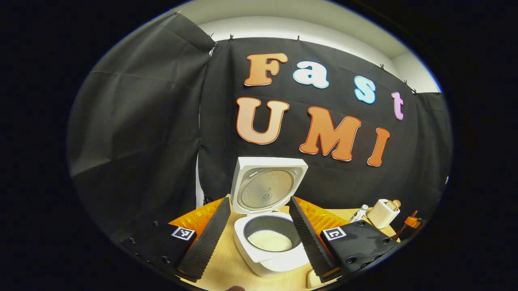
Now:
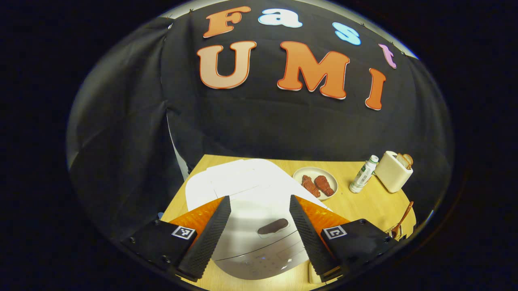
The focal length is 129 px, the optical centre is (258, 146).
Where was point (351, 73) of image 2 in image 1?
[360, 136]
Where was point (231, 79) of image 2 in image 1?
[263, 136]
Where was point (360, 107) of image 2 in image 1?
[362, 166]
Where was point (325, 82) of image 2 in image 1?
[337, 147]
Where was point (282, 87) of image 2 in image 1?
[303, 151]
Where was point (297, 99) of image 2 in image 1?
[312, 160]
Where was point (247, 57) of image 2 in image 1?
[279, 119]
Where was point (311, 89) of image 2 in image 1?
[324, 154]
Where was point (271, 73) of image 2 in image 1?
[296, 137]
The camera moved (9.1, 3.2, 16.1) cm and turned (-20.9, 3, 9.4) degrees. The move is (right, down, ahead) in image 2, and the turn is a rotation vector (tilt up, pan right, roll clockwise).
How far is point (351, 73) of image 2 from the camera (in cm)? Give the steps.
Same point in image 1: (360, 136)
Lens distortion: too large to triangulate
Depth: about 42.8 cm
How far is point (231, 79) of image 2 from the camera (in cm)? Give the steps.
Same point in image 1: (263, 136)
Lens distortion: too large to triangulate
Depth: about 54.0 cm
